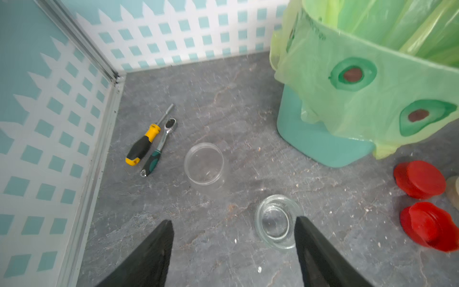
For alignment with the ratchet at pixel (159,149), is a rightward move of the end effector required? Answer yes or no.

no

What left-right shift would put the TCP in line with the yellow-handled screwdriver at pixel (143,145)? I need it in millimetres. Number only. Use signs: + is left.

214

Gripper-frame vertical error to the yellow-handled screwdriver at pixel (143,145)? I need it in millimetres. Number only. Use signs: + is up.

-99

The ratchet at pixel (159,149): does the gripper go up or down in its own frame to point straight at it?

down

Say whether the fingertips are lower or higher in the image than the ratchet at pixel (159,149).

lower

